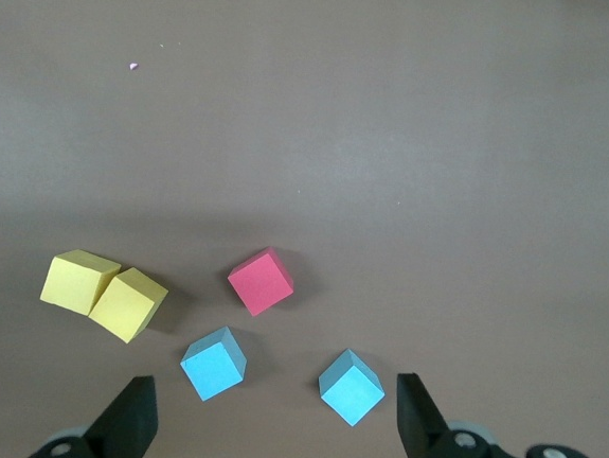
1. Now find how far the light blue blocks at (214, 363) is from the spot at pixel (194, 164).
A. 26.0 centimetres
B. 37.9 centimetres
A
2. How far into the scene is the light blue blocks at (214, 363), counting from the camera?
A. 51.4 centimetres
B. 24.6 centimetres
A
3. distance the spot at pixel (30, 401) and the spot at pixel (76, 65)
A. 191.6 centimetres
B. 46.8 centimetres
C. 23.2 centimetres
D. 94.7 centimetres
B
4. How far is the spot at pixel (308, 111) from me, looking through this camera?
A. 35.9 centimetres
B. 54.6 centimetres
B
